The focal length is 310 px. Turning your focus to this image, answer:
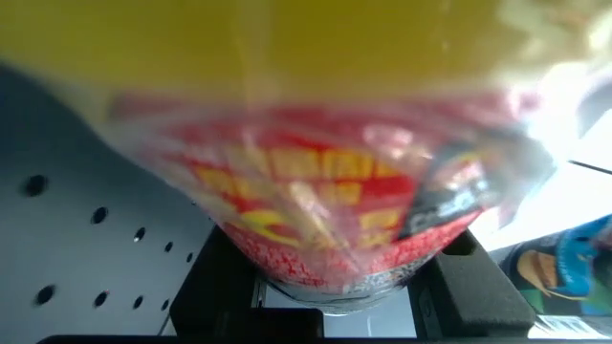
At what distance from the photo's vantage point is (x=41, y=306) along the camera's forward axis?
0.274 ft

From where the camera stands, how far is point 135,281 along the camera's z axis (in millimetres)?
118

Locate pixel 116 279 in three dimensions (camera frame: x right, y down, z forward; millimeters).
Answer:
(-66, 37, 108)

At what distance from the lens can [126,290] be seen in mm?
114

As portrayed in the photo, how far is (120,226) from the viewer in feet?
0.337

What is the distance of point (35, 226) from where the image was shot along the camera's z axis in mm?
77

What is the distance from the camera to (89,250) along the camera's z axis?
0.094 m

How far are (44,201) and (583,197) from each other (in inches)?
13.26

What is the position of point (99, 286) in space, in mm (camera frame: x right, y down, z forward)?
(-67, 37, 101)

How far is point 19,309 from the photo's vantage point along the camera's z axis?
79 millimetres

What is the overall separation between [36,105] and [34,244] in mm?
34

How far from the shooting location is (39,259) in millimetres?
80

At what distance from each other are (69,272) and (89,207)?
19 millimetres

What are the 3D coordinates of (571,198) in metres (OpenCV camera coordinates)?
(0.213, 0.020, 0.253)

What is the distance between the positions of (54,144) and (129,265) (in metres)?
0.054

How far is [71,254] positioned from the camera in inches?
3.46

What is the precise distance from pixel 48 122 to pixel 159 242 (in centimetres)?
6.5
